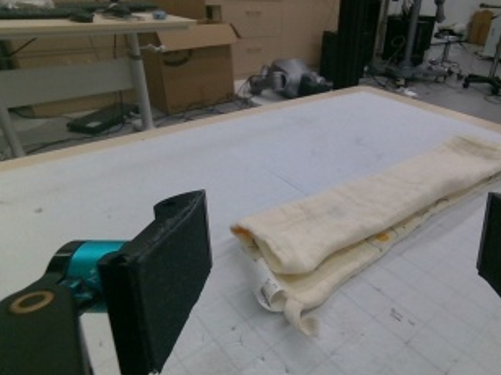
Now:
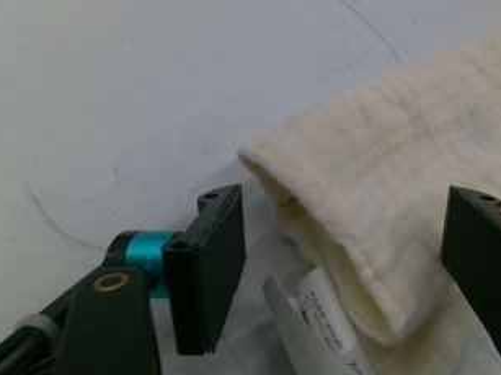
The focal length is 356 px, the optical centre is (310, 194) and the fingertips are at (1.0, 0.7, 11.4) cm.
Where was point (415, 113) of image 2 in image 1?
[307, 210]
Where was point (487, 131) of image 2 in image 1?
[342, 214]
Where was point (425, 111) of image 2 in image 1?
[312, 209]
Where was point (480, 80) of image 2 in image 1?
[339, 197]
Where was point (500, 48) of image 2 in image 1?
[350, 184]
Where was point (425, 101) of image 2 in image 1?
[312, 206]
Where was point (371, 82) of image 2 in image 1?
[287, 201]
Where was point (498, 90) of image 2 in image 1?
[348, 199]
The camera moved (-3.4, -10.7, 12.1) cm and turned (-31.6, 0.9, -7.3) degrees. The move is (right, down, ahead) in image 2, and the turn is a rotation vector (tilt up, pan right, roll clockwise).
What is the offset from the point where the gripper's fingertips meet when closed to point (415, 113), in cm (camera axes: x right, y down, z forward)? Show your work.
Same point in image 1: (307, 210)
Lens distortion: small
Corrected for the turn = (307, 210) rotated by (31.6, -0.9, 7.3) degrees = (312, -4)
Shift in y = -4 − 113 = -117 px
Pixels from centre = -4 − 194 = -198 px
Depth = (focal length × move down − pixels from centre × move ahead) / shift = (356 × (-10.7) − (-198) × 12.1) / (-117) = (-3809.2 − (-2395.8)) / (-117) = -1413.4 / (-117) = 12.1 cm
Right of the camera = (x − centre x) × depth / focal length = (415 − 310) × 12.1 / 356 = 3.6 cm
Down from the camera = (y − centre y) × depth / focal length = (113 − 194) × 12.1 / 356 = -2.8 cm
From the fingertips = (right, down, depth) − fingertips = (3.6, -2.8, 12.1) − (1.0, 0.7, 11.4) = (2.6, -3.5, 0.7) cm
Between the fingers? no
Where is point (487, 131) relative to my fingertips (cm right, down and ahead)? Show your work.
Same point in image 1: (342, 214)
Lens distortion: small
Corrected for the turn = (342, 214) rotated by (31.6, -0.9, 7.3) degrees = (351, 7)
Shift in x = 351 − 487 = -136 px
Pixels from centre = 351 − 310 = 41 px
Depth = (focal length × move right − pixels from centre × move ahead) / shift = (356 × (-3.4) − 41 × 12.1) / (-136) = (-1210.4 − 496.1) / (-136) = -1706.5 / (-136) = 12.5 cm
Right of the camera = (x − centre x) × depth / focal length = (487 − 310) × 12.5 / 356 = 6.2 cm
Down from the camera = (y − centre y) × depth / focal length = (131 − 194) × 12.5 / 356 = -2.2 cm
From the fingertips = (right, down, depth) − fingertips = (6.2, -2.2, 12.5) − (1.0, 0.7, 11.4) = (5.2, -2.9, 1.1) cm
Between the fingers? no
